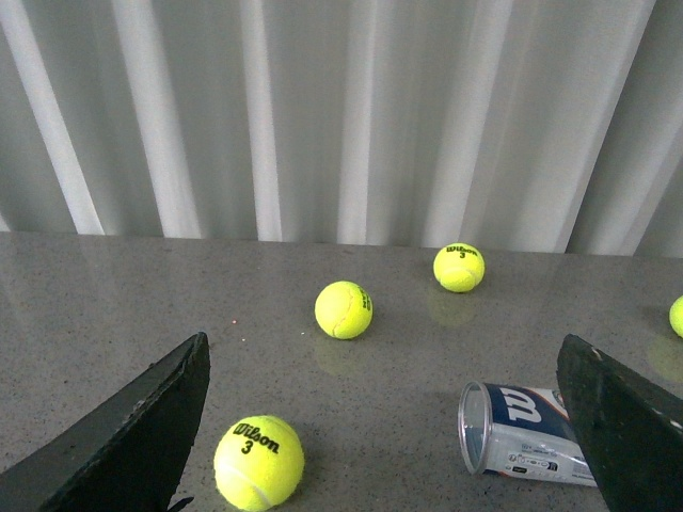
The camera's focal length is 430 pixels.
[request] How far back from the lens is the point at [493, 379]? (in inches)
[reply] 18.4
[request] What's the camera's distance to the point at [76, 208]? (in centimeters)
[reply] 66.9
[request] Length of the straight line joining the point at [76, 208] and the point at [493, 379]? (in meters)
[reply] 0.657
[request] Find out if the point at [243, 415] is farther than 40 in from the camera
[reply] No
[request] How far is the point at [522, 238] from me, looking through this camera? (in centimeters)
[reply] 72.7
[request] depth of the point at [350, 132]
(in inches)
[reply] 24.3
